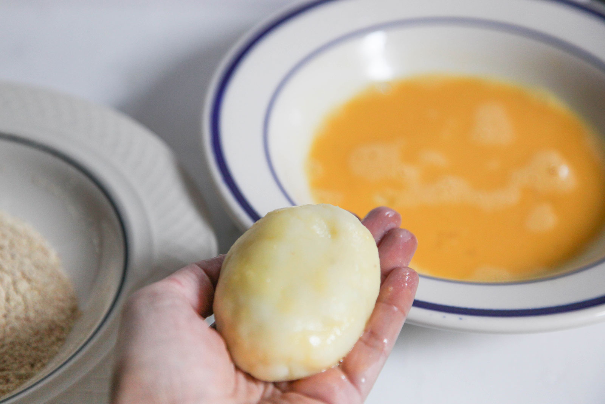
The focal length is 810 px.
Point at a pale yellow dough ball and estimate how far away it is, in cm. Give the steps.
Pixel: (297, 292)
Edge pixels: (244, 369), (350, 213)
Size in pixels = sqrt((350 - 244)**2 + (369 - 213)**2) = 189 px
Actual size ~ 8.7 cm
Depth = focal length * actual size / size in pixels = 810 * 8.7 / 189 = 37.3 cm
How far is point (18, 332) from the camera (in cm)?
43.9
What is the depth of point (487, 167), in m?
0.547
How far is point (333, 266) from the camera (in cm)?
37.8
